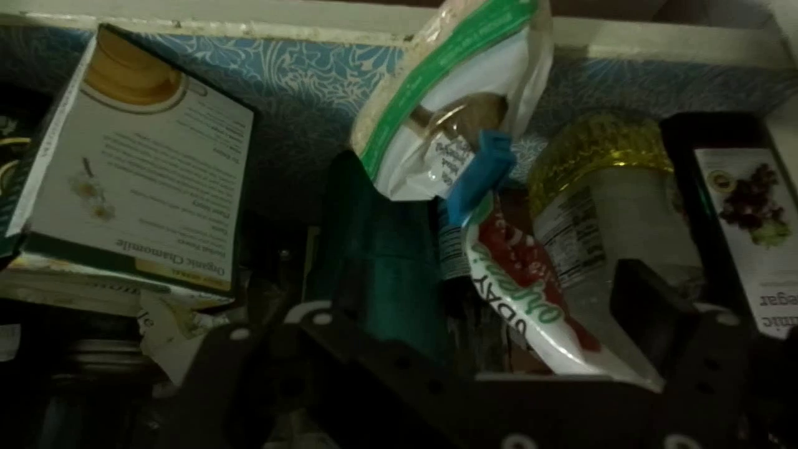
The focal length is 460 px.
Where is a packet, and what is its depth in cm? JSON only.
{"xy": [464, 89], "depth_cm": 18.7}
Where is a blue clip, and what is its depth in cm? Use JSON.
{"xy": [486, 173], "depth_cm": 17.3}
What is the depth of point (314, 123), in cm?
26.8
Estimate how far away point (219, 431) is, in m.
0.080
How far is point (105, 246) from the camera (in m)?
0.172
